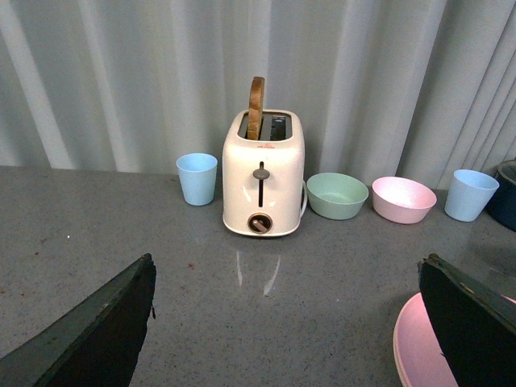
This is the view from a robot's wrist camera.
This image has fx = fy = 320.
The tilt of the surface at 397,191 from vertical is 40 deg.
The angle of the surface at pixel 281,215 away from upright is 2 deg.
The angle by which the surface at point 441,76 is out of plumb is 3 deg.
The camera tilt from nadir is 60 deg.
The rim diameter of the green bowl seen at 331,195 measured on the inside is 117 millimetres.
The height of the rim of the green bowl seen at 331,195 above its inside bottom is 38 millimetres.
